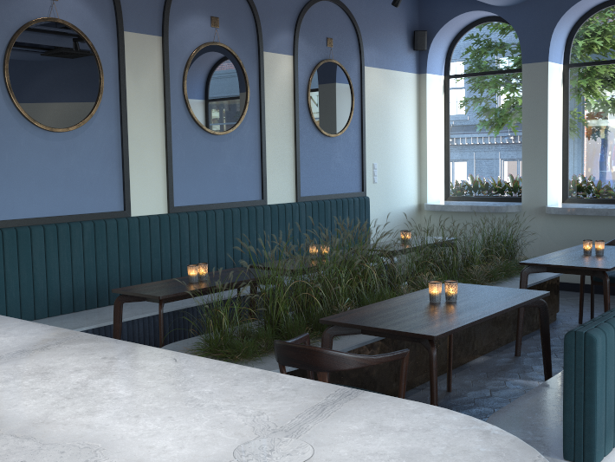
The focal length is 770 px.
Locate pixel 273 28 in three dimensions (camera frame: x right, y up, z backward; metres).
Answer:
(-0.35, 2.05, -7.74)

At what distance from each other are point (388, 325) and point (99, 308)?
3052mm

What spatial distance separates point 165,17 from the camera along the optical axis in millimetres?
6596

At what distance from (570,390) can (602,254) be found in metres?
3.86

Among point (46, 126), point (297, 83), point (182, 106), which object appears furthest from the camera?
point (297, 83)

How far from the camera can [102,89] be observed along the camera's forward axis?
612 centimetres

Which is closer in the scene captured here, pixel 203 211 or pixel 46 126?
pixel 46 126

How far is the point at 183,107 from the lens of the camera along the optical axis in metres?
6.84

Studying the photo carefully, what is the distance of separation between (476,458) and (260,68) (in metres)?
6.65

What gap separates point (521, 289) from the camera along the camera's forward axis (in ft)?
15.9

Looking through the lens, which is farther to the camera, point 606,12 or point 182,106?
point 606,12

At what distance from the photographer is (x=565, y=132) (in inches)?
369

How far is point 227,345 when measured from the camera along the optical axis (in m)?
4.48

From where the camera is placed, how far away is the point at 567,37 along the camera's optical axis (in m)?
9.26

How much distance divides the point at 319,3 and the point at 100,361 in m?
6.99

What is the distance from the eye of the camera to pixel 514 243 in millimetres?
7316

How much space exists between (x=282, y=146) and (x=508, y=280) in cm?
264

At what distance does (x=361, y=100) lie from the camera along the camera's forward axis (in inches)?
354

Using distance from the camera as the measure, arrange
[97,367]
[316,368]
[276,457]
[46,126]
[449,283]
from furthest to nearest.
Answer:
[46,126] → [449,283] → [316,368] → [97,367] → [276,457]

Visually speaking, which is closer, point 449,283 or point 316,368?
point 316,368

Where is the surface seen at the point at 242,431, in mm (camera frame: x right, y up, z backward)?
(-119, -369, -1420)

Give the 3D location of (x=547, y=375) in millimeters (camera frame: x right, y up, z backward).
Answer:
(1488, -898, -4793)

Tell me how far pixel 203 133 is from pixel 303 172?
1.50 metres
